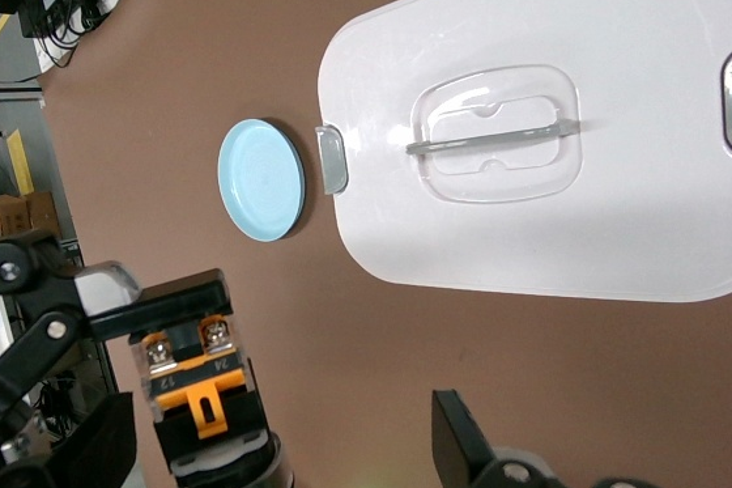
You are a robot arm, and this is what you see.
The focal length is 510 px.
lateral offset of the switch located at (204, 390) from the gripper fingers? 0.6 in to the left
